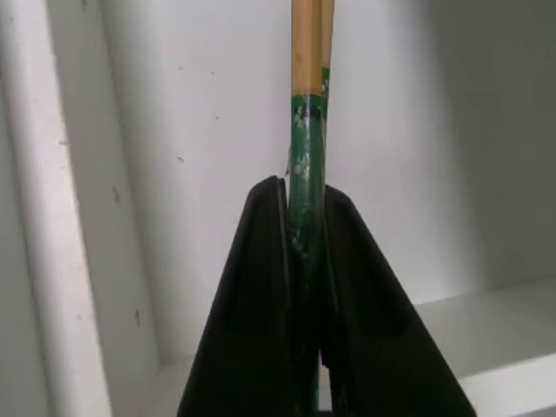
Point [89, 46] sits 237 mm from the camera.
Point [75, 303] sits 158 mm from the camera.
Point [114, 405] sits 162 mm from the camera.
Point [442, 268] sits 303 mm from the camera.
